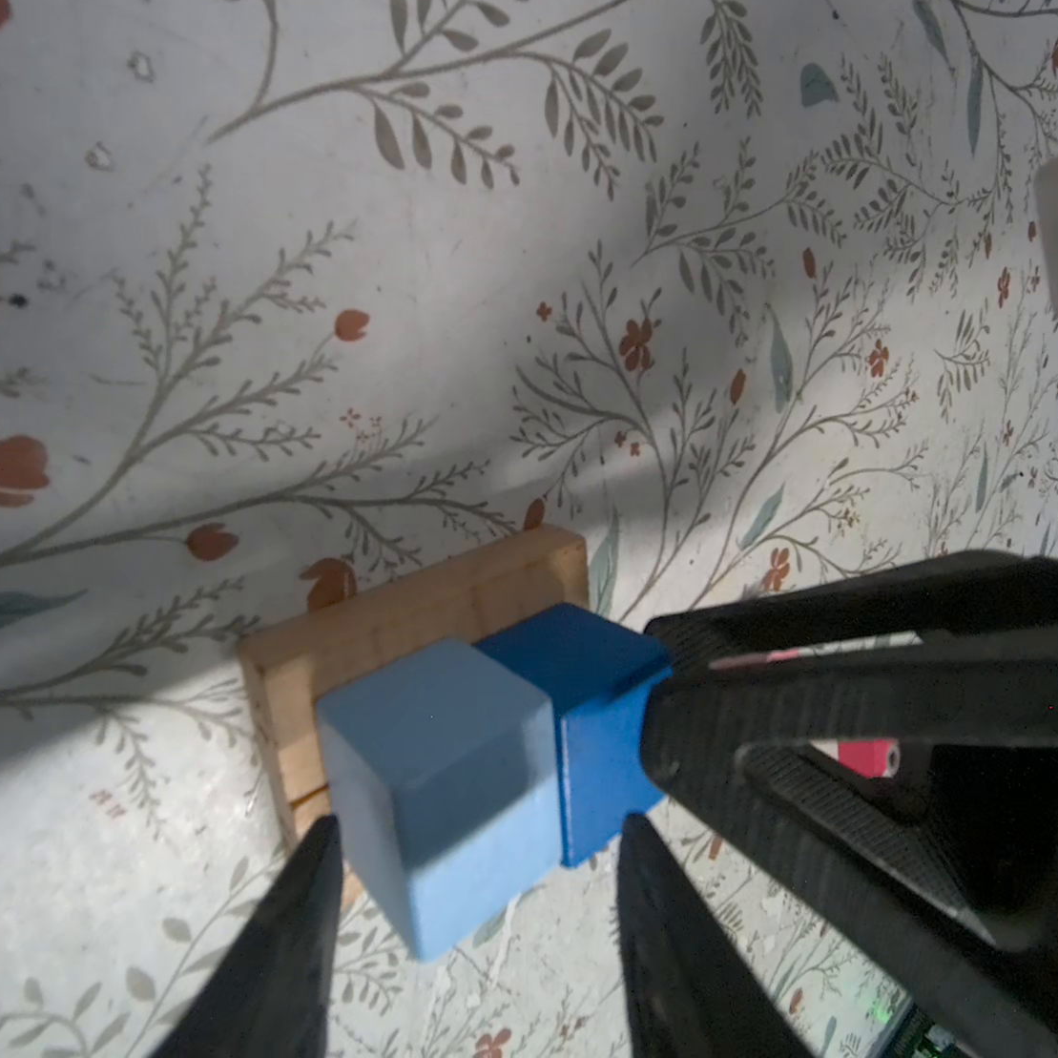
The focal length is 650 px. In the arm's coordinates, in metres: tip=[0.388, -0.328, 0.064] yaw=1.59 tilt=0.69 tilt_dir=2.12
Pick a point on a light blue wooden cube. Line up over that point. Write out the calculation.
Light blue wooden cube: pixel (445, 756)
Spot straight below the gripper: (462, 848)
Error right in the picture: about -0.002 m
Error up in the picture: about 0.013 m
Picture right, in the arm's axes = (cos(yaw), sin(yaw)) = (cos(1.59), sin(1.59)) = (-0.019, 1.000)
Picture up, in the arm's axes = (-sin(yaw), cos(yaw)) = (-1.000, -0.019)
Move = error right * picture right + error up * picture up = -0.002 * (-0.019, 1.000) + 0.013 * (-1.000, -0.019) = (-0.013, -0.002) m
New position = tip + move = (0.388, -0.328) + (-0.013, -0.002) = (0.375, -0.330) m
Distance to move = sqrt((-0.013)^2 + (-0.002)^2) = 0.013 m
Lined up before the move (within 0.02 m)? 0.013 < 0.02, so yes
